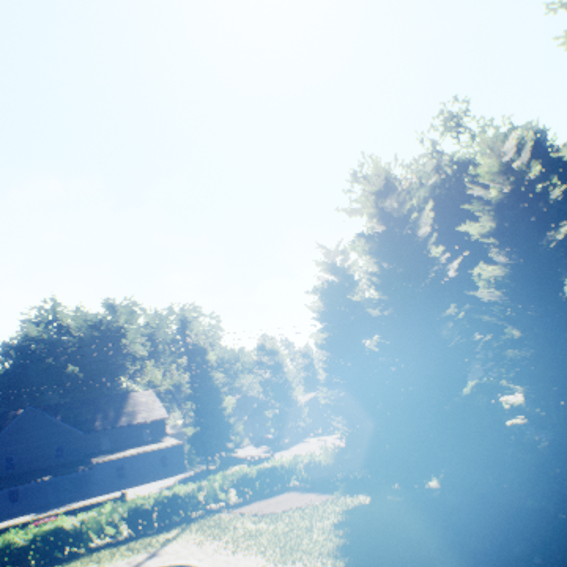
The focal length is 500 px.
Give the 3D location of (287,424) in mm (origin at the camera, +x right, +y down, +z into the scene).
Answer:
(774, 21378, 73969)

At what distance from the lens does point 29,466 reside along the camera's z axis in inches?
2216

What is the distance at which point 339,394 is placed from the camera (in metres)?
23.5

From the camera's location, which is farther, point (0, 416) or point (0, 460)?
point (0, 416)

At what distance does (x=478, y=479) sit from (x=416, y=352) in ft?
16.5

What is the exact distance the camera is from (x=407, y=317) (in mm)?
19361

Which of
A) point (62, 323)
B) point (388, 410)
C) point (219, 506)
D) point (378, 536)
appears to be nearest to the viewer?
point (378, 536)

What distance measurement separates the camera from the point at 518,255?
15197 mm

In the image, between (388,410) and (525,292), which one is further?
(388,410)

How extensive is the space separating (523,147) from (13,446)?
59290 millimetres

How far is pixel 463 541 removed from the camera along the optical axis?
14358 millimetres

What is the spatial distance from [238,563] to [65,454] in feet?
159

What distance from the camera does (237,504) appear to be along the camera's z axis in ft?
96.2

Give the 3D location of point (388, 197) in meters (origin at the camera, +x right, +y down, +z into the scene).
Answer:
(4.39, -3.45, 20.98)

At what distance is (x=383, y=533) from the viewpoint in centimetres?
1694

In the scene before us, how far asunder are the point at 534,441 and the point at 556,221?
6.90 meters

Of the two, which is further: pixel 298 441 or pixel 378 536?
pixel 298 441

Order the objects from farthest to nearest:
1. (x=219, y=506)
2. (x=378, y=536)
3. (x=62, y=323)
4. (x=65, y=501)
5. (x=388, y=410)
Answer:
1. (x=62, y=323)
2. (x=65, y=501)
3. (x=219, y=506)
4. (x=388, y=410)
5. (x=378, y=536)

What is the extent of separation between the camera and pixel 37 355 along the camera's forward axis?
7428 cm

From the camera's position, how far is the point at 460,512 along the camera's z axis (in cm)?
1732

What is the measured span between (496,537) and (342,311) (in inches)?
463

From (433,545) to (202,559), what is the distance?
9.28m

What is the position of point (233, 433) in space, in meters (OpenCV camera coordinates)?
(-5.81, 18.31, 59.67)
